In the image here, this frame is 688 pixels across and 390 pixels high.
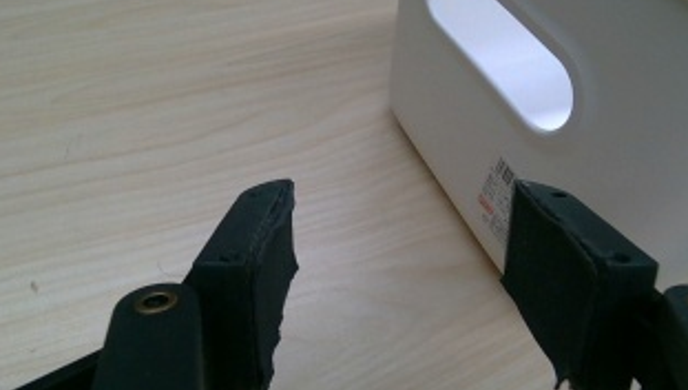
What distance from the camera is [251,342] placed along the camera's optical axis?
78 mm

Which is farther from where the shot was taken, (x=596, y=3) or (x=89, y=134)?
(x=89, y=134)

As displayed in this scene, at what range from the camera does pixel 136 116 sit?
270 mm

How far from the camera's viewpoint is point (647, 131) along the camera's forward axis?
120 mm

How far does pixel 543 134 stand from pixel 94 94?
9.67 inches

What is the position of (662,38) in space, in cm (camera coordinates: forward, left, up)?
(10.7, -7.3, 3.6)

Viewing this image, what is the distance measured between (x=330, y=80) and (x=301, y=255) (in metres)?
0.123

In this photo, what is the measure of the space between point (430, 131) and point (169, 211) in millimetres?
131

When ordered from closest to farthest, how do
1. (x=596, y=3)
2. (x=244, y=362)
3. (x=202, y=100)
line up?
(x=244, y=362) → (x=596, y=3) → (x=202, y=100)

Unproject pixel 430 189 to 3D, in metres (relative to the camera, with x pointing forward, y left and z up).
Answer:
(0.250, -0.045, 0.003)

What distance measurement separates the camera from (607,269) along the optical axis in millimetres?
71

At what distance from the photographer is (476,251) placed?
229 millimetres

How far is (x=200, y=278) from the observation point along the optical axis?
7.6 cm

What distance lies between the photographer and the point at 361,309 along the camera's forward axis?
209 millimetres

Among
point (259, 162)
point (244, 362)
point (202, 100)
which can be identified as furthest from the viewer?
point (202, 100)

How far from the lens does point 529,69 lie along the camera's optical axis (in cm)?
30.3

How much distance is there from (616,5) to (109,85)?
0.265m

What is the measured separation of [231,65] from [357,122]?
90 millimetres

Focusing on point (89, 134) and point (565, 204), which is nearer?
point (565, 204)

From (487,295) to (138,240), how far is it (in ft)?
0.531

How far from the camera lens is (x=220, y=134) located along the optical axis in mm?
265

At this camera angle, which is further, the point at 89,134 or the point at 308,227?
the point at 89,134

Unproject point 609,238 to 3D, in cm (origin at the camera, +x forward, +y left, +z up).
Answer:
(7.9, -4.5, -0.7)
